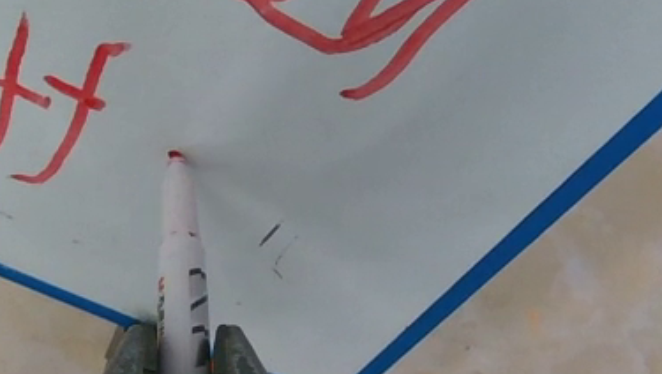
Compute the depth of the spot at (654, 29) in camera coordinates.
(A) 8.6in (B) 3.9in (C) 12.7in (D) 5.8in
D
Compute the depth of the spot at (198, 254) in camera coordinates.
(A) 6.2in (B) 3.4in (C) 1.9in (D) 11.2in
A
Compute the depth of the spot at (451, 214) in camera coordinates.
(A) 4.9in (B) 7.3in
B
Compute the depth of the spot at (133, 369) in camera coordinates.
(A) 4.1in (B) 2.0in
A
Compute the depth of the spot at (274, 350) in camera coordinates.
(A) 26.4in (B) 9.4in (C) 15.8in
B
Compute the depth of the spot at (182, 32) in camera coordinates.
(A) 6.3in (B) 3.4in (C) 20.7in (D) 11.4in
A
